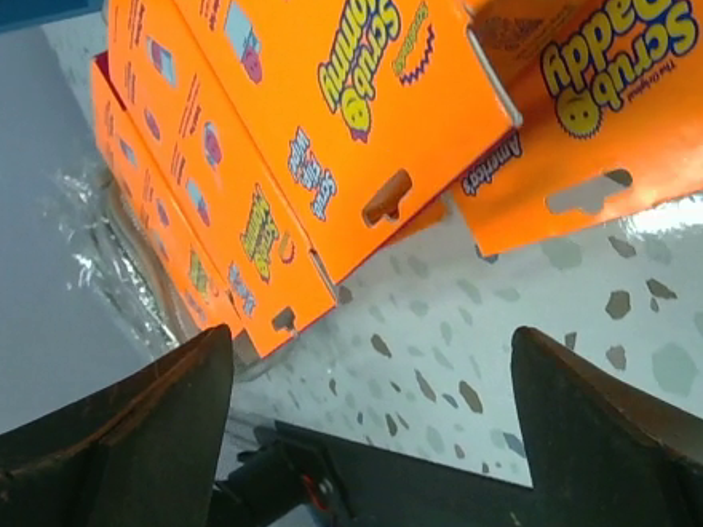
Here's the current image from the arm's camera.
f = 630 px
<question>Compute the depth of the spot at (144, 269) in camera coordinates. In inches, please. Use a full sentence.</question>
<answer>From the lens, the spot at (144, 269) is about 16.1 in away.</answer>
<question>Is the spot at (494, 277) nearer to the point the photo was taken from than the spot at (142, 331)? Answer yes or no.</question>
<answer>Yes.</answer>
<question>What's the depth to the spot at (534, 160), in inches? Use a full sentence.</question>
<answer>The depth of the spot at (534, 160) is 6.3 in.</answer>
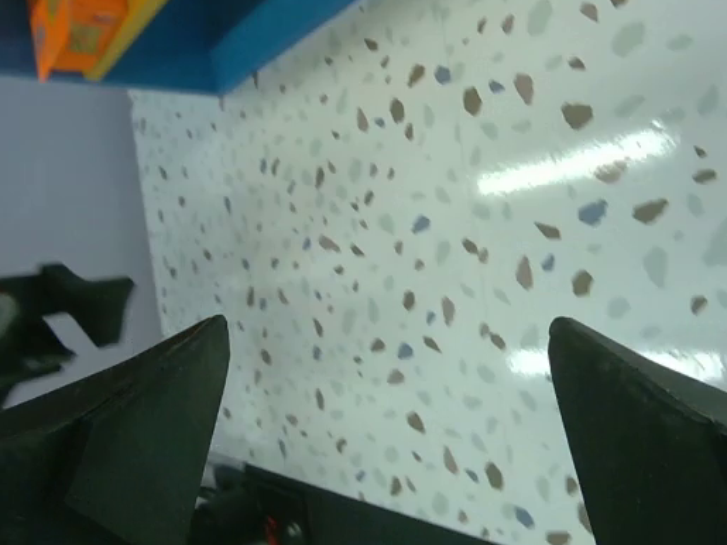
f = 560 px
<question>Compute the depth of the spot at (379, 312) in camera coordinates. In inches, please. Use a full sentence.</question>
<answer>From the lens, the spot at (379, 312) is about 18.1 in away.</answer>
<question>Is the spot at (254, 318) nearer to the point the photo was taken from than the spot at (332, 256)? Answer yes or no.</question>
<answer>No.</answer>
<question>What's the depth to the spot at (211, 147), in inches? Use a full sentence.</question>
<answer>The depth of the spot at (211, 147) is 25.6 in.</answer>
